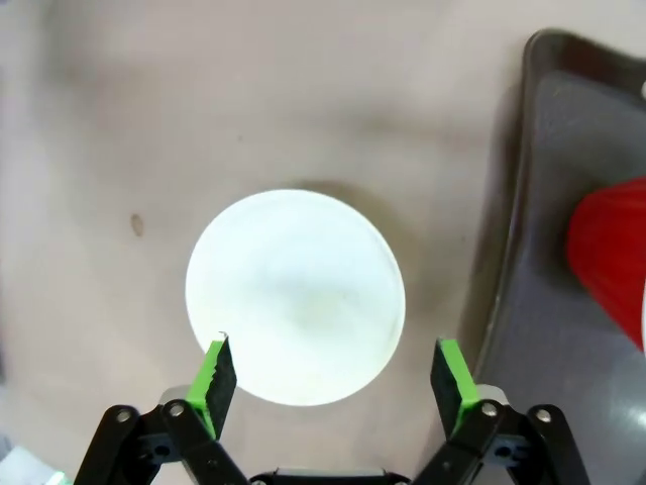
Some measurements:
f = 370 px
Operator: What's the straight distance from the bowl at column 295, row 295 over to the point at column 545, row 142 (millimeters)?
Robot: 173 millimetres
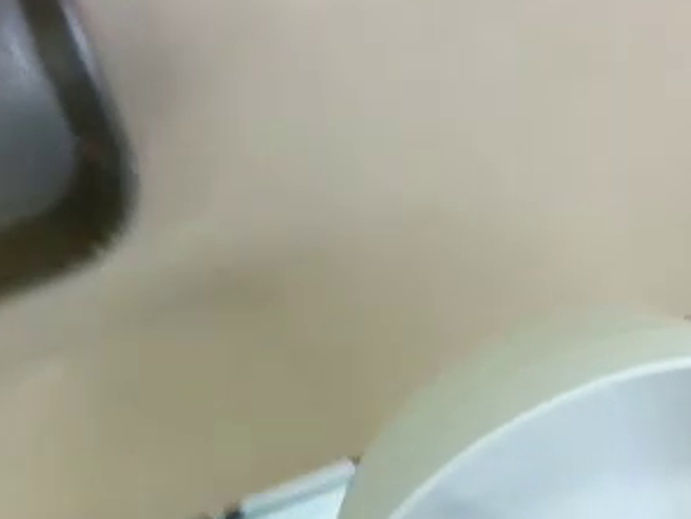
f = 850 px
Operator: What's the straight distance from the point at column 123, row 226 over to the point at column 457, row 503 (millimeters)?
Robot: 152 millimetres
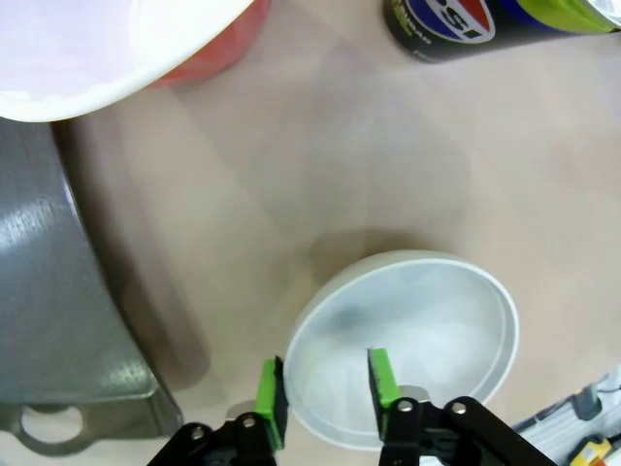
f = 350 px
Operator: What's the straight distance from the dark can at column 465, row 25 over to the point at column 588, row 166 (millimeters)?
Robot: 155 millimetres
